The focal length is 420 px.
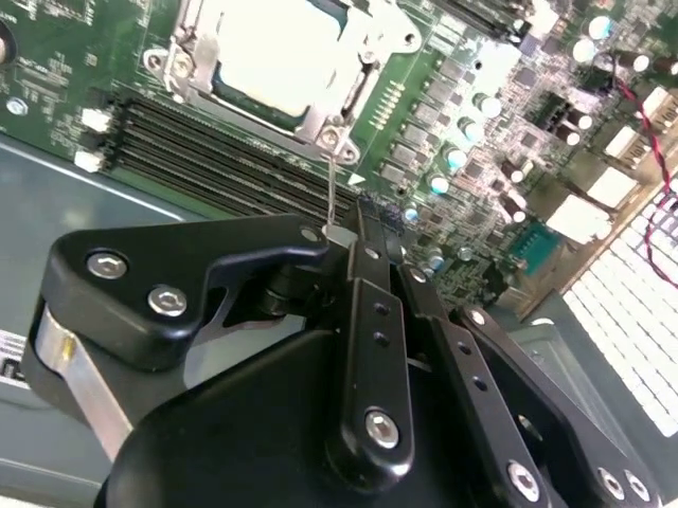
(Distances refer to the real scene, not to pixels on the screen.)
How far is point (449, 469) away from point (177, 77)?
17.9cm

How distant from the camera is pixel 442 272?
0.24 m

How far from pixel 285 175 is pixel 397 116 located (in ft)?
0.20

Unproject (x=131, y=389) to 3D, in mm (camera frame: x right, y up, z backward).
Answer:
(-32, -22, -66)

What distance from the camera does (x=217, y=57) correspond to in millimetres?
172

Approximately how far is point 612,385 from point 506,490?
12.7 cm

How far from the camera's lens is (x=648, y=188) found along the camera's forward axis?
17.6 centimetres

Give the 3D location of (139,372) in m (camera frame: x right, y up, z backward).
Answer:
(-0.033, -0.020, -0.069)

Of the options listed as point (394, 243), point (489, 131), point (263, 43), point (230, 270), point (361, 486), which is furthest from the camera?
point (489, 131)

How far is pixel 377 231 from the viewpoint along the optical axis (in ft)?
0.45

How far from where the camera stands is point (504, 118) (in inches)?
7.55

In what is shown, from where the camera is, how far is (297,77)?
0.577 feet

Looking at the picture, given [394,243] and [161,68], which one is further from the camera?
[161,68]

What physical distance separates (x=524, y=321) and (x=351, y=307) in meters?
0.16

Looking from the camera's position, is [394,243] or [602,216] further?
[602,216]

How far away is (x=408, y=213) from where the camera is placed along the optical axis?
0.21 meters

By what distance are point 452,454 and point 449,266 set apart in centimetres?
16.9

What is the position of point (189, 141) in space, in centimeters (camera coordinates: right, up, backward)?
(-6.9, 5.2, -19.6)

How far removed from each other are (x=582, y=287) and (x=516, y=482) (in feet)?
0.50

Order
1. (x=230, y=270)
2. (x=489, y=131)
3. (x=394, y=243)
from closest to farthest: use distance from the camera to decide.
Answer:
(x=230, y=270)
(x=394, y=243)
(x=489, y=131)

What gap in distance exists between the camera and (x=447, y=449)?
0.240 feet

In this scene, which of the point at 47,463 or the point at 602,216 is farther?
the point at 602,216

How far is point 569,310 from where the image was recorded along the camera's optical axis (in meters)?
0.19
